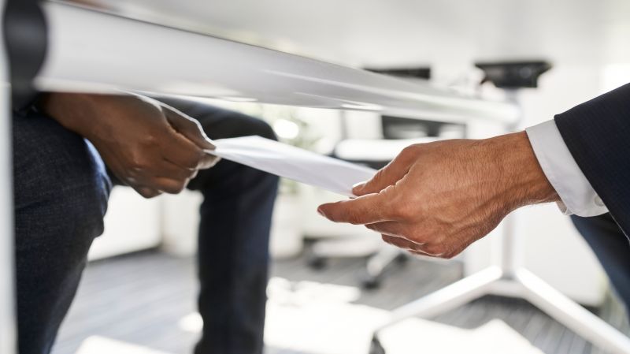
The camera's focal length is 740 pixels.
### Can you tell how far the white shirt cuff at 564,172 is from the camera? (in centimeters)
59.3 centimeters

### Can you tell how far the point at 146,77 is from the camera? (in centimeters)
42.3 centimeters

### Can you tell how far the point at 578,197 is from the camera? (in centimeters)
60.3 centimeters

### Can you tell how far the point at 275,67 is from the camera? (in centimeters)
49.2 centimeters

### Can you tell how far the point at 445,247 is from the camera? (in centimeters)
61.4 centimeters

